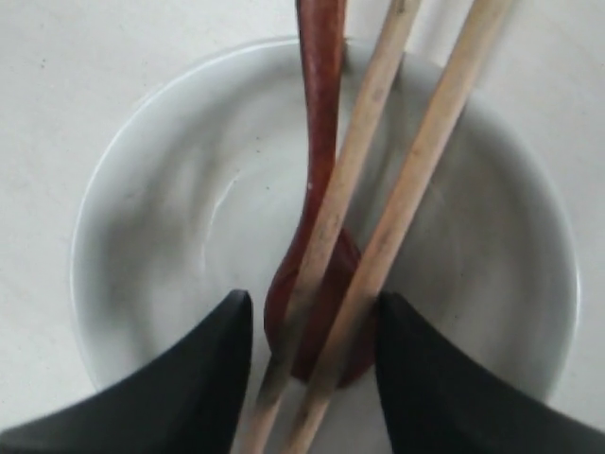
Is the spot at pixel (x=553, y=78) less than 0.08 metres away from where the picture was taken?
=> No.
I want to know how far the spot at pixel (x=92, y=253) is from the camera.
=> 128 millimetres or so.
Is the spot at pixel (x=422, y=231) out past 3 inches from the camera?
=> Yes.
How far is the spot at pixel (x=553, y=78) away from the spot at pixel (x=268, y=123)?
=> Looks like 93 millimetres.
